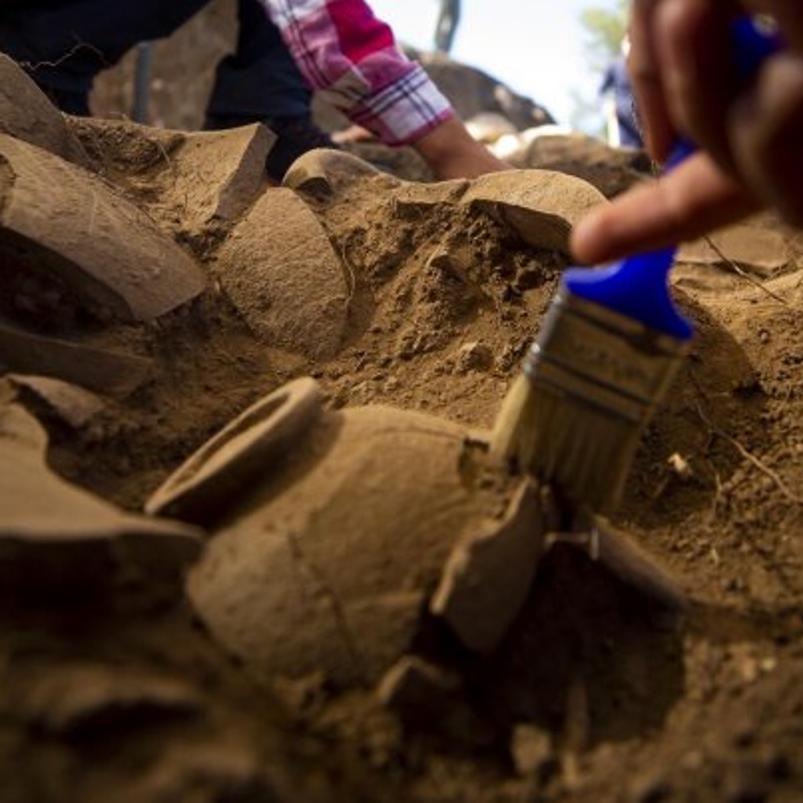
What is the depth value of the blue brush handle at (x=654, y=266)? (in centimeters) Maybe 34.7 centimeters.
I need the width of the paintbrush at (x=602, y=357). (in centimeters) Just about 4.5 centimeters.
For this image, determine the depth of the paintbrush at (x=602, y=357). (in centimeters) It's about 34.1 centimeters away.
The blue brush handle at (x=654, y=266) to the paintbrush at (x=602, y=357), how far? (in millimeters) Straight line: 37 millimeters.
